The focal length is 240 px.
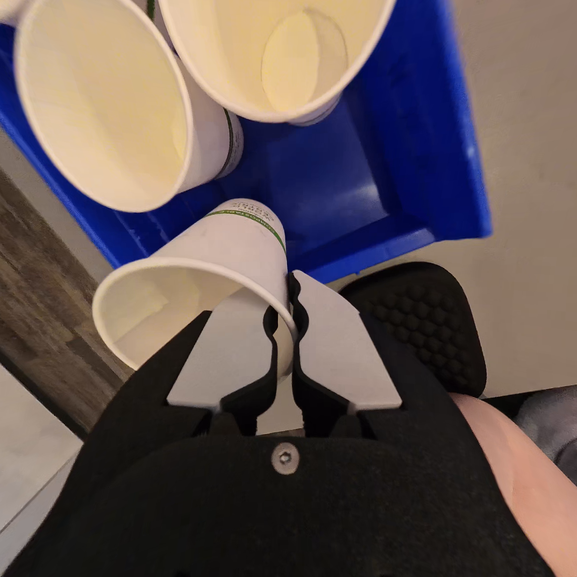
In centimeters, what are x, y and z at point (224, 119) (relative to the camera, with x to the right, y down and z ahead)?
(-4.2, -11.1, 15.9)

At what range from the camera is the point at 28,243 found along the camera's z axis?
1255 millimetres

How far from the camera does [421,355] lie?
9.69 inches

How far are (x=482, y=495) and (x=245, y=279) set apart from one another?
82mm

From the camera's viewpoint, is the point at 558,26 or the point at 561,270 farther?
the point at 561,270

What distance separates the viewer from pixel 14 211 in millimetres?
1183

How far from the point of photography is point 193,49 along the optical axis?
102mm

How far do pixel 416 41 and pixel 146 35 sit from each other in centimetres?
11.6

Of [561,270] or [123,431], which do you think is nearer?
[123,431]

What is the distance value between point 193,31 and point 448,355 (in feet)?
0.983

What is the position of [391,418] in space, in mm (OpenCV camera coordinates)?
(26, 33, 61)

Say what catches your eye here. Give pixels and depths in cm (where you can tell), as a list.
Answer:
- white paper cup [218, 274]
- blue bin [437, 175]: 13.5 cm

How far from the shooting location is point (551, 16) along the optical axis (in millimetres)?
149

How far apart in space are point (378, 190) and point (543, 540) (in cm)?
30.0

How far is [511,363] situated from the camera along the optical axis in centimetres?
25.2

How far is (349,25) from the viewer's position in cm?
14.7

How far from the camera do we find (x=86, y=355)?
1560 mm
